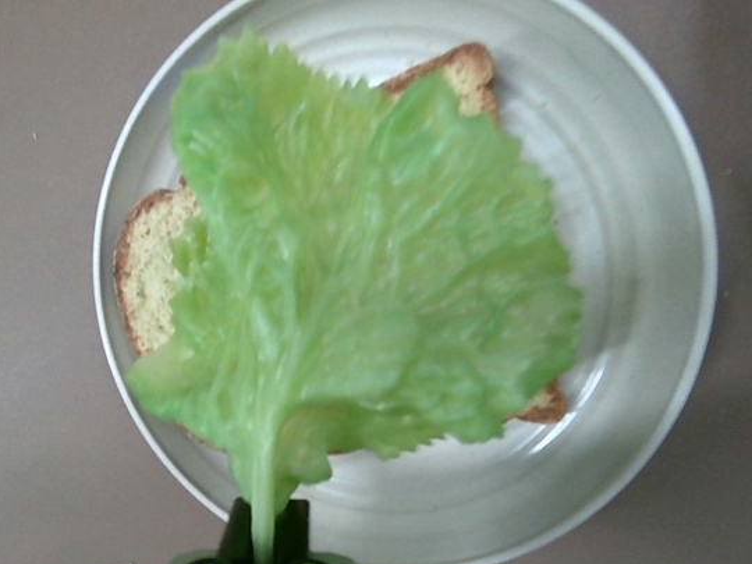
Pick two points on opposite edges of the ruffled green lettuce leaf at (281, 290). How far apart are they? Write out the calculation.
Actual span ≈ 10.8 cm
Edge pixels: (132, 391), (510, 135)
Span in pixels = √((510 - 132)² + (391 - 135)²) = 457 px
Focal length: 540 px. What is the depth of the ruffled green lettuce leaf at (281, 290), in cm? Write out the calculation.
Distance = focal length × actual span / span in pixels = 540 × 10.8 / 457 = 12.8 cm
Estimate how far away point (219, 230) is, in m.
0.12
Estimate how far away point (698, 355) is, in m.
0.15
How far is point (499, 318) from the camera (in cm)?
12.3
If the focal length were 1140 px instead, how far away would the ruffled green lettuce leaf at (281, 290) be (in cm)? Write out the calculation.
Distance = focal length × actual span / span in pixels = 1140 × 10.8 / 457 = 26.9 cm
